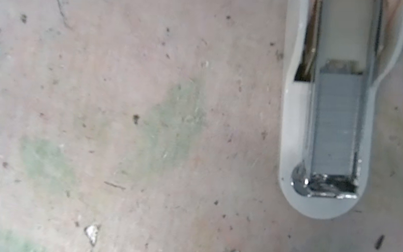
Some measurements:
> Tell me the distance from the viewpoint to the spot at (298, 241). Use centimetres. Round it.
About 11 centimetres.
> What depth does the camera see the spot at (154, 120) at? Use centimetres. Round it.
About 11 centimetres.
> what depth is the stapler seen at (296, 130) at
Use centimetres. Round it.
About 10 centimetres.
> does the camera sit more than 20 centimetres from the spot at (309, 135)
No.
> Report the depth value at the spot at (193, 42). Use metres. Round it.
About 0.11 metres.
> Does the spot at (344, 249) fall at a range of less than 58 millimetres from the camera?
No.
